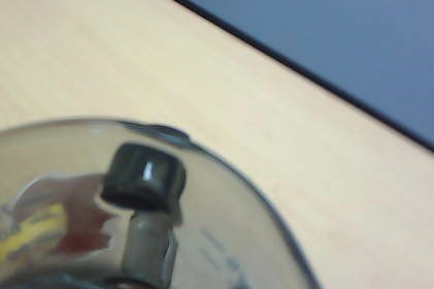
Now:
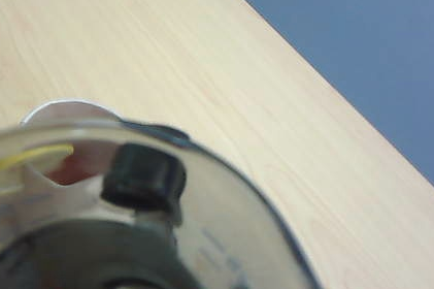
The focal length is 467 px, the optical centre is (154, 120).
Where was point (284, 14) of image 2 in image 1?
[282, 30]
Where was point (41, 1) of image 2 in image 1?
[32, 85]
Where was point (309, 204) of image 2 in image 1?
[326, 216]
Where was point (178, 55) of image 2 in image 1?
[169, 101]
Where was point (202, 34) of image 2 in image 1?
[189, 75]
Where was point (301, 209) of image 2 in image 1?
[319, 222]
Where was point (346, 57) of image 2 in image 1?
[355, 55]
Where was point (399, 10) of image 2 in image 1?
out of view
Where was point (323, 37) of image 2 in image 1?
[326, 42]
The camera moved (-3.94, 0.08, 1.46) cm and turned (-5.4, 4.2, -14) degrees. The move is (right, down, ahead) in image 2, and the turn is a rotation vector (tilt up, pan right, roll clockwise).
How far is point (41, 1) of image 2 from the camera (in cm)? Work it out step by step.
Same point in image 1: (32, 85)
Lens distortion: small
Corrected for the turn = (32, 85) rotated by (5.4, -4.2, 14) degrees = (11, 5)
Disparity in x = 11 - 41 = -30 px
Pixels from centre = 11 - 154 = -143 px
Depth = (focal length × move right - pixels from centre × move ahead) / disparity = (467 × (-3.94) - (-143) × 1.46) / (-30) = (-1839.98 - (-208.78)) / (-30) = -1631.2 / (-30) = 54.4 cm
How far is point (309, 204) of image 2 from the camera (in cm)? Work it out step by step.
Same point in image 1: (326, 216)
Lens distortion: small
Corrected for the turn = (326, 216) rotated by (5.4, -4.2, 14) degrees = (264, 203)
Disparity in x = 264 - 309 = -45 px
Pixels from centre = 264 - 154 = 110 px
Depth = (focal length × move right - pixels from centre × move ahead) / disparity = (467 × (-3.94) - 110 × 1.46) / (-45) = (-1839.98 - 160.6) / (-45) = -2000.58 / (-45) = 44.5 cm
